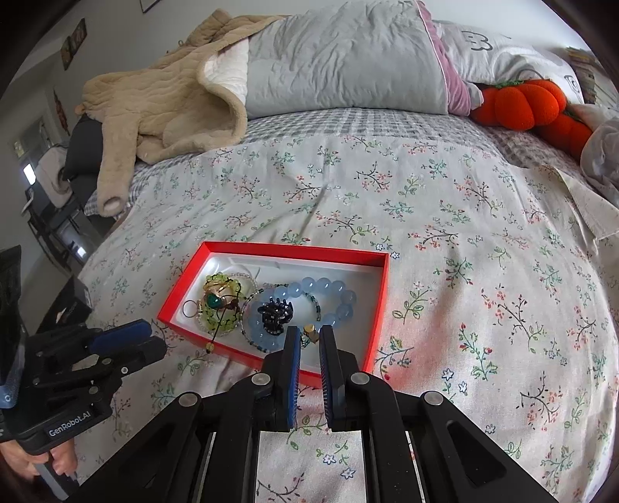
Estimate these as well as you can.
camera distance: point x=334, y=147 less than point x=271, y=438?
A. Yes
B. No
B
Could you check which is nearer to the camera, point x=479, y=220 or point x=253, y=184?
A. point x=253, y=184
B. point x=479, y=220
B
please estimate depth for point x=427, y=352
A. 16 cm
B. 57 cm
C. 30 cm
A
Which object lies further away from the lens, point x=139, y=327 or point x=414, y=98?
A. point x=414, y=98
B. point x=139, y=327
A
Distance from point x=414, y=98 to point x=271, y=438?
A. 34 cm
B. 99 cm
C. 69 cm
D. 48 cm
C
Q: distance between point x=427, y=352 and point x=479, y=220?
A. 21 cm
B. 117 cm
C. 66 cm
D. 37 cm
A
